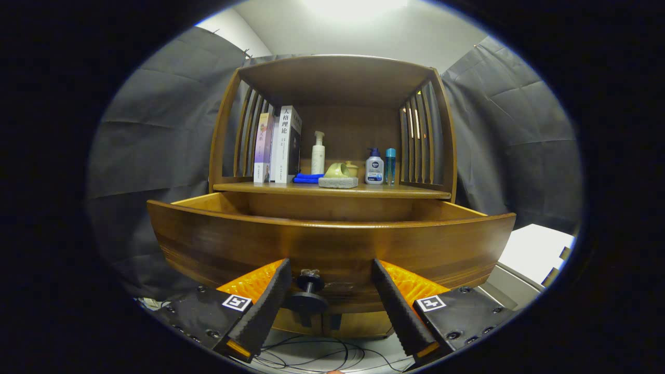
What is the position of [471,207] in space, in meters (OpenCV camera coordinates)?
(0.768, 0.089, 0.743)

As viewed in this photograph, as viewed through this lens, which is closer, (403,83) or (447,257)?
(447,257)

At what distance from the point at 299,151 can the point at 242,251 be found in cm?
53.3

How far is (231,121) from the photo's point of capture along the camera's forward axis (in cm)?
77.6

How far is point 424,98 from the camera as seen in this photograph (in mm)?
390

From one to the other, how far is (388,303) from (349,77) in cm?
58.3

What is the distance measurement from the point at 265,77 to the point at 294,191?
434 millimetres

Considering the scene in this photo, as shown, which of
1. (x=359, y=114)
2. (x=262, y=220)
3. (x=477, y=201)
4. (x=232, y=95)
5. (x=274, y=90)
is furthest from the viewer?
(x=477, y=201)

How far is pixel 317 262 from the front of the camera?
14.3 cm

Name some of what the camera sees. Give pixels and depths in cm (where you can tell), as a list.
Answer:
- brown wooden drawer [332,244]: 14.1 cm
- small dark round knob [310,291]

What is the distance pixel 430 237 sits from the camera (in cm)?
14.2

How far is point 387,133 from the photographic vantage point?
0.640m

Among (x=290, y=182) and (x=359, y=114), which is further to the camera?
(x=359, y=114)

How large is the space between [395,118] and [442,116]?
0.354m

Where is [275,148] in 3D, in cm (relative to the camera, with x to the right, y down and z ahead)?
(-18.7, -15.9, 47.9)

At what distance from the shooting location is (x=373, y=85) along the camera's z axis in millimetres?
447

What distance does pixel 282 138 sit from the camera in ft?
1.502

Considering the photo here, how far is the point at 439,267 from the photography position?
0.147 m
